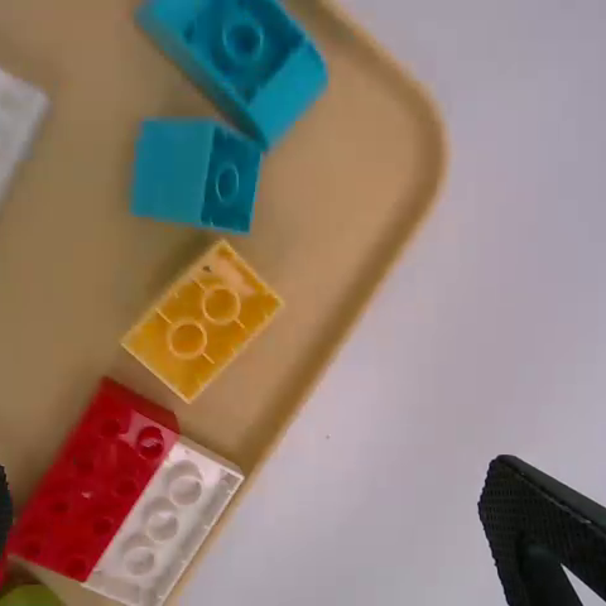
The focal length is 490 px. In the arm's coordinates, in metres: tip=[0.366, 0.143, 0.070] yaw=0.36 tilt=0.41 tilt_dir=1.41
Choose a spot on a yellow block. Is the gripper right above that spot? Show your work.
Yellow block: pixel (219, 306)
Where the gripper would land: (199, 385)
Offset right in the image: about 0.007 m
Offset up in the image: about 0.027 m
Image right, in the arm's axes = (cos(yaw), sin(yaw)) = (cos(0.36), sin(0.36)) = (0.936, 0.352)
Image up, in the arm's axes = (-sin(yaw), cos(yaw)) = (-0.352, 0.936)
Move = offset right * image right + offset up * image up = 0.007 * (0.936, 0.352) + 0.027 * (-0.352, 0.936) = (-0.003, 0.028) m
Target = tip + move = (0.366, 0.143) + (-0.003, 0.028) = (0.363, 0.171) m
Length of the move = sqrt((-0.003)^2 + 0.028^2) = 0.028 m
Lined up (within 0.02 m)? 0.028 >= 0.02, so no
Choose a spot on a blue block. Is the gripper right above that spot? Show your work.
Blue block: pixel (197, 169)
Where the gripper would land: (199, 385)
Offset right in the image: about -0.001 m
Offset up in the image: about 0.071 m
Image right, in the arm's axes = (cos(yaw), sin(yaw)) = (cos(0.36), sin(0.36)) = (0.936, 0.352)
Image up, in the arm's axes = (-sin(yaw), cos(yaw)) = (-0.352, 0.936)
Move = offset right * image right + offset up * image up = -0.001 * (0.936, 0.352) + 0.071 * (-0.352, 0.936) = (-0.026, 0.066) m
Target = tip + move = (0.366, 0.143) + (-0.026, 0.066) = (0.340, 0.209) m
Length of the move = sqrt((-0.026)^2 + 0.066^2) = 0.071 m
Lined up (within 0.02 m)? 0.071 >= 0.02, so no
